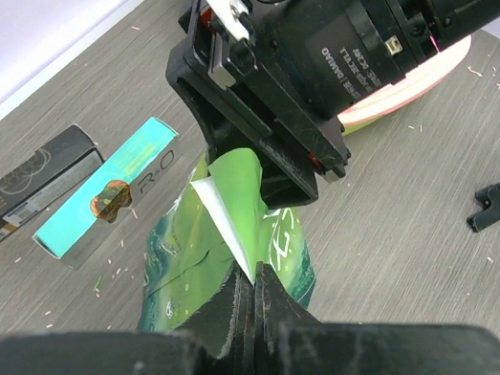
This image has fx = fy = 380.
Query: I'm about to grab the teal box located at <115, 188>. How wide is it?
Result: The estimated width of the teal box located at <115, 188> is 0.054 m.
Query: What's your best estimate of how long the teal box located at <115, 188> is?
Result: The real-world length of the teal box located at <115, 188> comes to approximately 0.187 m.
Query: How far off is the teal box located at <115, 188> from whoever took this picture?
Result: Looking through the camera, the teal box located at <115, 188> is about 0.406 m away.
